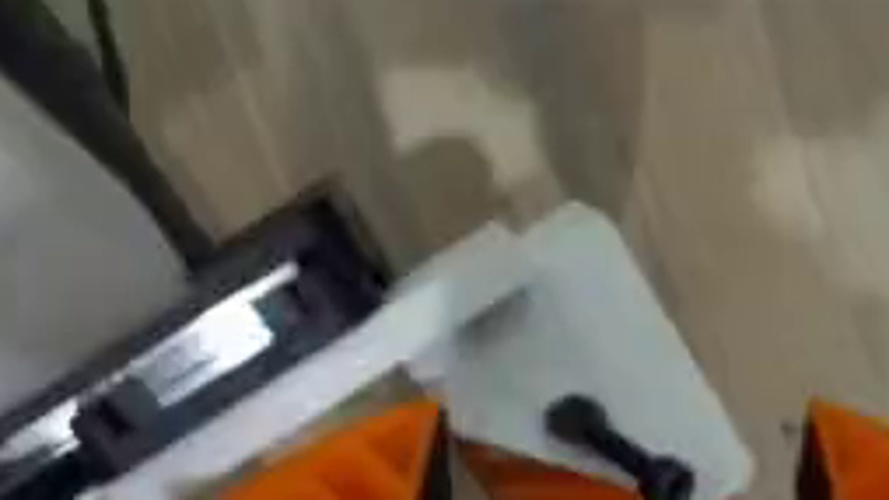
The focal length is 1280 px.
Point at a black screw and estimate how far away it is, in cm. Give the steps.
Pixel: (582, 428)
Edges: (553, 403), (690, 499)
Apparent span = √((690 − 553)² + (499 − 403)²) = 167 px
True span ≈ 2.7 cm
Distance from the camera = focal length × true span ÷ apparent span = 1280 × 2.7 ÷ 167 = 20.7 cm
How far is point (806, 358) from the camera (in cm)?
37.8
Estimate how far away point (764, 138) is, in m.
0.360
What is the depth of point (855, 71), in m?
0.355
